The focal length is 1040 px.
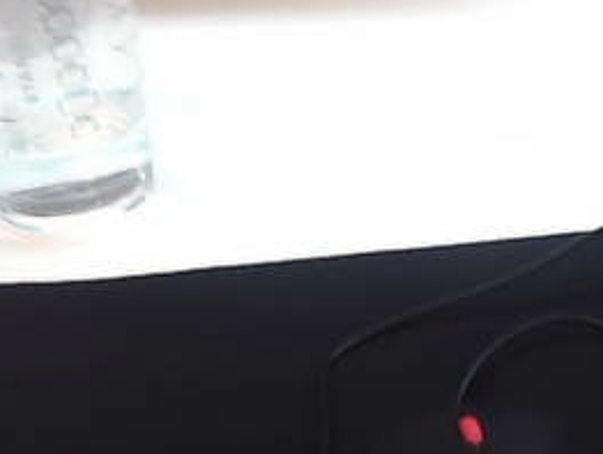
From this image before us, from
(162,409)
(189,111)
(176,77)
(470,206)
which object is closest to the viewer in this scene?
(162,409)

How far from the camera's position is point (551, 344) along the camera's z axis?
0.338 meters

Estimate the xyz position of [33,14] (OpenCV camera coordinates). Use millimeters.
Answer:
(-93, -75, 387)

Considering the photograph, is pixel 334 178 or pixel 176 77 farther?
pixel 176 77

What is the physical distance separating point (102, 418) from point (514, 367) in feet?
0.419

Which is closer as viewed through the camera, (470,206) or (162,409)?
(162,409)

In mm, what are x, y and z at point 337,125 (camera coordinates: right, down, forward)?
(17, -48, 495)

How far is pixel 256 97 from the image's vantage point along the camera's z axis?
52.7 centimetres

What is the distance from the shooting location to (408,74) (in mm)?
537

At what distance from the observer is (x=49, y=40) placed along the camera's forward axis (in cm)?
39.3

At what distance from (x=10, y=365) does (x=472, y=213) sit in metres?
0.178

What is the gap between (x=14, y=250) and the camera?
0.430 metres

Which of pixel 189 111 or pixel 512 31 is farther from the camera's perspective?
pixel 512 31

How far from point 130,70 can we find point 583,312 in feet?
0.650

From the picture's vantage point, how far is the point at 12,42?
1.284ft

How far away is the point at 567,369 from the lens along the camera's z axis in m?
0.326

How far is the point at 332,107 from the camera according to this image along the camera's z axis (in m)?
0.513

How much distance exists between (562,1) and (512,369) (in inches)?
13.62

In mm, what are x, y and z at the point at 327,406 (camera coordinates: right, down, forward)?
(8, 55, 326)

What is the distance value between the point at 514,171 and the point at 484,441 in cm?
19.0

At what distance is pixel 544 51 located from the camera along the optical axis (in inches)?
21.63

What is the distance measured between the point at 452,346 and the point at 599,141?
0.538 feet

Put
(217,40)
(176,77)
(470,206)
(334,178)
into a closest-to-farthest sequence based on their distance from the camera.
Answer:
(470,206)
(334,178)
(176,77)
(217,40)
